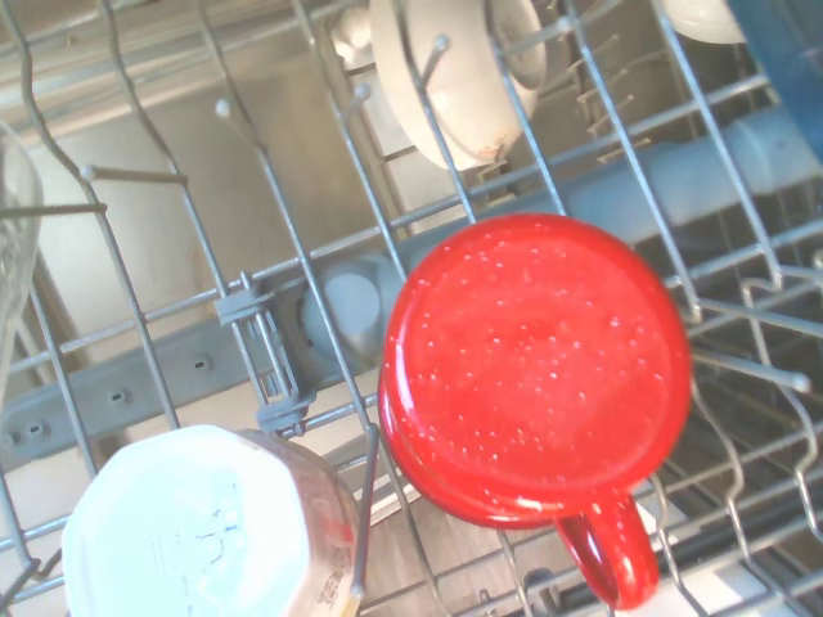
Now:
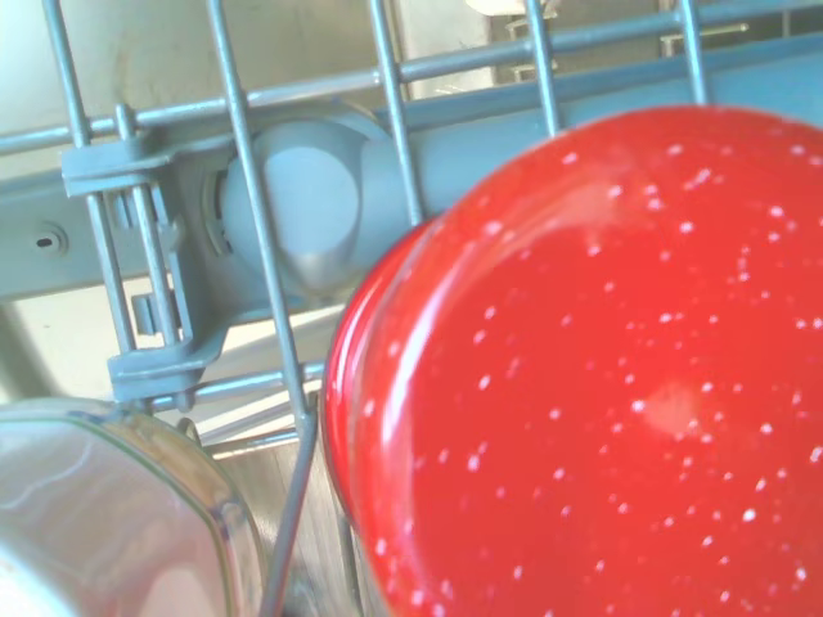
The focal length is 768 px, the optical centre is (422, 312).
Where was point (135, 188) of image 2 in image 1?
[257, 314]
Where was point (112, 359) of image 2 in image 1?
[257, 410]
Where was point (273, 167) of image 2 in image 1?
[329, 289]
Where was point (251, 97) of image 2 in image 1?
[312, 253]
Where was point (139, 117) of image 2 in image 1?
[253, 276]
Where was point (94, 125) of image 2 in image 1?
[230, 284]
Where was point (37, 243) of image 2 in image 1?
[195, 366]
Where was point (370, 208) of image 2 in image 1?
[387, 301]
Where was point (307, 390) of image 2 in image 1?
[369, 413]
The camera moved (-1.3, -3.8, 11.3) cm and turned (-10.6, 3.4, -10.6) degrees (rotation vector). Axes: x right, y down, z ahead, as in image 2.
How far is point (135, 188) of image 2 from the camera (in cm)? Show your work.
In image 1: (257, 314)
Lens distortion: small
With the camera's turn undone = (257, 314) rotated by (10.6, -3.4, 10.6) degrees = (221, 134)
Parallax in x = 221 - 135 = 86 px
Pixels from centre = 221 - 422 = -201 px
Depth = (focal length · move right - pixels from centre · move ahead) / parallax = (768 · (-1.3) - (-201) · 11.3) / 86 = (-998.4 - (-2271.3)) / 86 = 1272.9 / 86 = 14.8 cm
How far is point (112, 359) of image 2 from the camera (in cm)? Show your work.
In image 1: (257, 410)
Lens distortion: small
With the camera's turn undone = (257, 410) rotated by (10.6, -3.4, 10.6) degrees = (207, 232)
Parallax in y = 232 - 359 = -127 px
Pixels from centre = 232 - 312 = -80 px
Depth = (focal length · move down - pixels from centre · move ahead) / parallax = (768 · (-3.8) - (-80) · 11.3) / (-127) = (-2918.4 - (-904)) / (-127) = -2014.4 / (-127) = 15.9 cm
